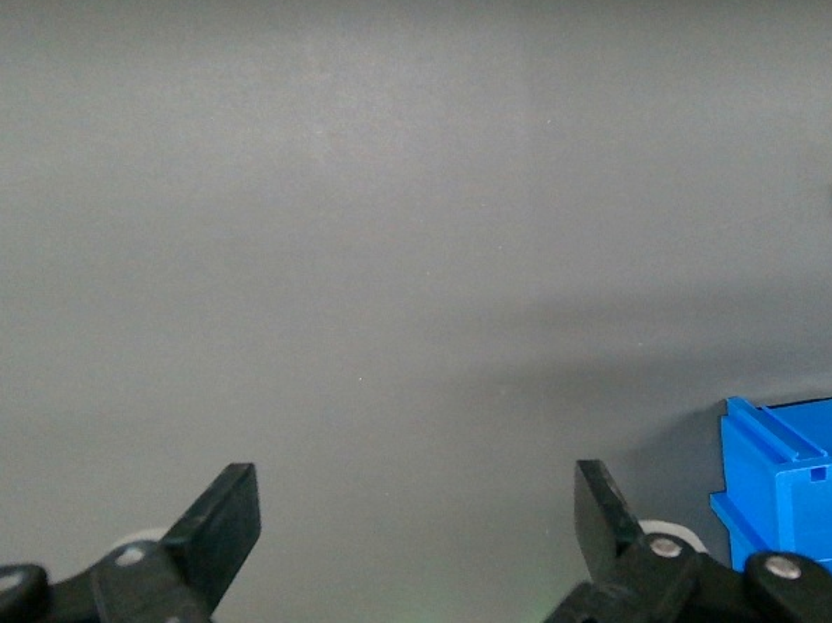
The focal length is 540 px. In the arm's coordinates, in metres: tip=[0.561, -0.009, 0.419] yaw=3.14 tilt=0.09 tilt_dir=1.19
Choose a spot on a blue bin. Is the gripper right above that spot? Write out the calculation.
Blue bin: at (810, 465)
Spot straight below the gripper: (455, 283)
Error right in the image ~ 0.299 m
Error up in the image ~ -0.138 m
Image right, in the arm's axes = (cos(yaw), sin(yaw)) = (cos(3.14), sin(3.14)) = (-1.000, 0.002)
Image up, in the arm's axes = (-sin(yaw), cos(yaw)) = (-0.002, -1.000)
Move = error right * image right + error up * image up = 0.299 * (-1.000, 0.002) + (-0.138) * (-0.002, -1.000) = (-0.299, 0.139) m
Target = tip + move = (0.561, -0.009) + (-0.299, 0.139) = (0.262, 0.130) m
Length of the move = sqrt((-0.299)**2 + 0.139**2) = 0.330 m
Lined up (within 0.02 m)? 0.330 >= 0.02, so no
